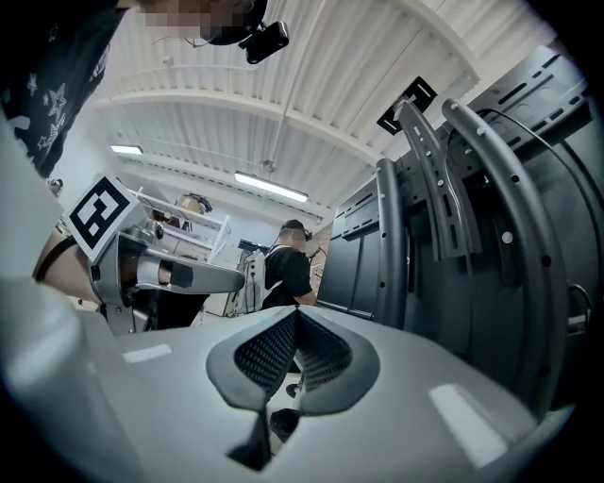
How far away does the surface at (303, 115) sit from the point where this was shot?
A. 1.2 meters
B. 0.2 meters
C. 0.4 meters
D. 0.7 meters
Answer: A
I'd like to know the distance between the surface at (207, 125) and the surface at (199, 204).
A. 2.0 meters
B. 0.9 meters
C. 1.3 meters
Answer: C
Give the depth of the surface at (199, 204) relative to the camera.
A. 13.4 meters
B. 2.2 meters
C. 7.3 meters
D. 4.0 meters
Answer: B
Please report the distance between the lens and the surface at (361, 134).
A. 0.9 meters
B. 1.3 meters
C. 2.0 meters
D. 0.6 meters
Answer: B
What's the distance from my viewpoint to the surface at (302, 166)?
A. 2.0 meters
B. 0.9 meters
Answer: A
